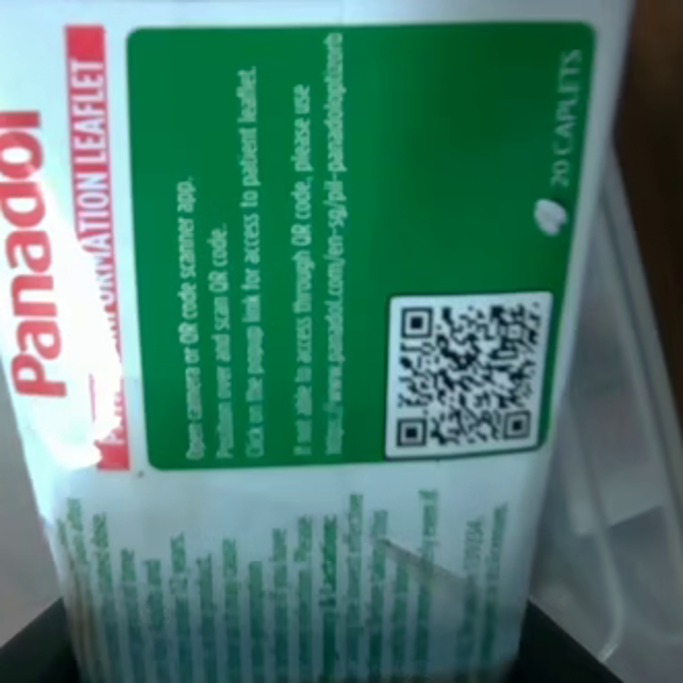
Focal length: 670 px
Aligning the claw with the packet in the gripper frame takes 0 cm left and 6 cm up.
